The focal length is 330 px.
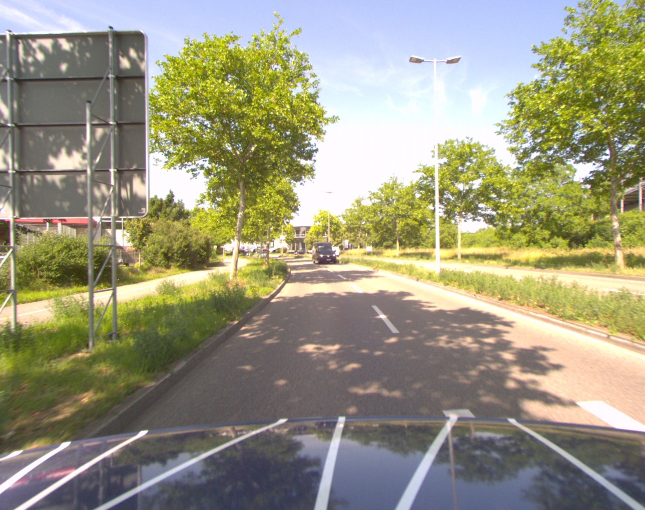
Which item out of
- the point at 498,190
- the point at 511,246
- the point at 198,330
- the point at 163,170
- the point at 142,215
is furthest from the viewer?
the point at 511,246

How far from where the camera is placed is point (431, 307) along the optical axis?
354 inches

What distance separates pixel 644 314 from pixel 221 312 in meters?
7.95

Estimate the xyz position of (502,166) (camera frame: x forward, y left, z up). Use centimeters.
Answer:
(2729, -1553, 755)

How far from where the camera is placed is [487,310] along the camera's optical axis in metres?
8.33

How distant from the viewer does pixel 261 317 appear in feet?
29.2

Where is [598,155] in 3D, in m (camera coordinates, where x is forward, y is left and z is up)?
(18.04, -15.97, 5.75)

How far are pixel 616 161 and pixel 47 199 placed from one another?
2071cm

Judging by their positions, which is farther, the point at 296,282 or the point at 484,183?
the point at 484,183

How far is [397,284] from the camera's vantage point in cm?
1528

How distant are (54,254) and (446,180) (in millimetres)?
29497

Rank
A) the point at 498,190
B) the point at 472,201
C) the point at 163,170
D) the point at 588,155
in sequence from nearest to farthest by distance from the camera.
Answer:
the point at 163,170 < the point at 588,155 < the point at 498,190 < the point at 472,201

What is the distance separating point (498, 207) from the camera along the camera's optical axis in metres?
27.9

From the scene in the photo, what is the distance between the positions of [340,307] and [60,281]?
12.7 meters

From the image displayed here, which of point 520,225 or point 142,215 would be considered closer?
point 142,215

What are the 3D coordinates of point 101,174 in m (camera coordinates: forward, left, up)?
(5.74, 3.67, 1.35)

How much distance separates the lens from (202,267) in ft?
103

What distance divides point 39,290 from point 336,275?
14401mm

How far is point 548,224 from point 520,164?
28.7 metres

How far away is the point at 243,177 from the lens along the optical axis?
551 inches

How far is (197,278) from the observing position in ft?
70.6

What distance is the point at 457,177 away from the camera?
29.1 m

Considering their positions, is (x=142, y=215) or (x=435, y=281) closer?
(x=142, y=215)
